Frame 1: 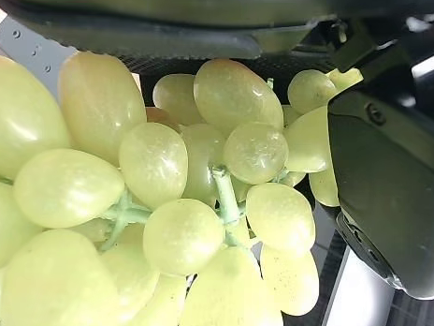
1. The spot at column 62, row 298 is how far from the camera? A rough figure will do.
6 cm
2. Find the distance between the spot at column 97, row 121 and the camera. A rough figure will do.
8 cm
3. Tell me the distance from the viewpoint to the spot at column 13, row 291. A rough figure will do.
7 cm
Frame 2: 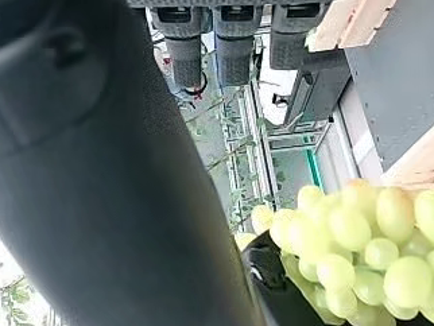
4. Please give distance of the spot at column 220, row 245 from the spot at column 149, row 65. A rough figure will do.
4 cm
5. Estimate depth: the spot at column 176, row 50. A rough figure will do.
17 cm
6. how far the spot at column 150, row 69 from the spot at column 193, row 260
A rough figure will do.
3 cm
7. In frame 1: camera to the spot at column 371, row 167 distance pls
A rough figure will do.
7 cm
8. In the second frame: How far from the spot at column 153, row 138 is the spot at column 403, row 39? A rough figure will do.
86 cm
